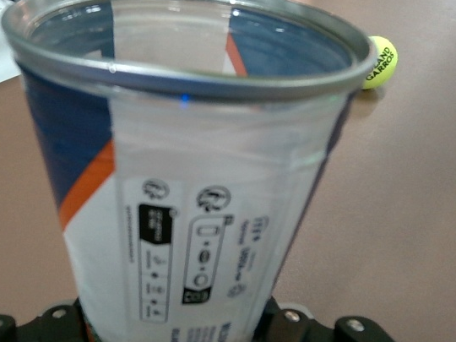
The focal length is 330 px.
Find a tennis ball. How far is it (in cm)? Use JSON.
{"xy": [387, 53], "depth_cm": 40.7}
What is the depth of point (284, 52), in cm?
12.7
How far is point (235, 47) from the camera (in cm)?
13.5
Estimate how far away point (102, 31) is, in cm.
11.8
